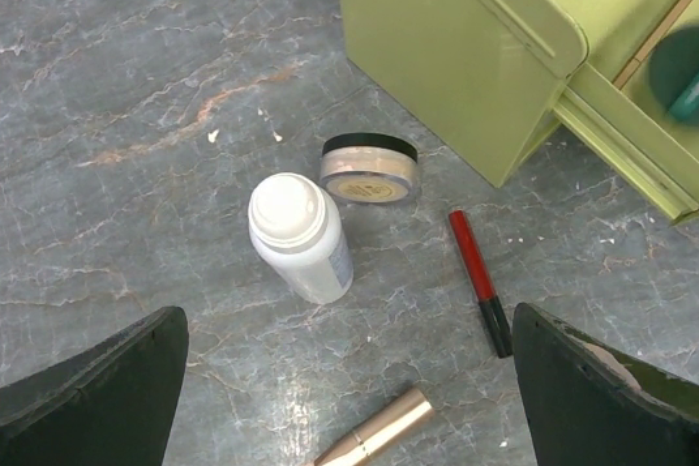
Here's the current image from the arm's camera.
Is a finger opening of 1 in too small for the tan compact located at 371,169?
Yes.
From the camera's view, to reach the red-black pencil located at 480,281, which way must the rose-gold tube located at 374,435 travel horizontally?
right
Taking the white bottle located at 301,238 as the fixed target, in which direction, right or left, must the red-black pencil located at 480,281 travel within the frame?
left
